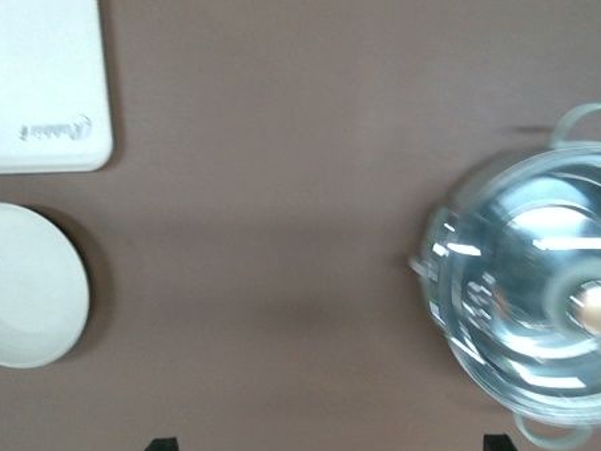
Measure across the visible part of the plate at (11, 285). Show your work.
True size ≈ 20.0 cm
Opposite edges: (13, 205), (13, 367)
Size in the image = 367 - 205 = 162 px
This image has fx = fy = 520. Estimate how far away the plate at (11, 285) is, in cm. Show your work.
Depth = focal length × true size / size in the image = 520 × 20.0 / 162 = 64.2 cm
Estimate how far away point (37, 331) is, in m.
0.63
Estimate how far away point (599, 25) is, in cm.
51.4
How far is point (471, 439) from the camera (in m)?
0.61
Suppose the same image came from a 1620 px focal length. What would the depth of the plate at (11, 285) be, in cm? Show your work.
Depth = focal length × true size / size in the image = 1620 × 20.0 / 162 = 200.0 cm
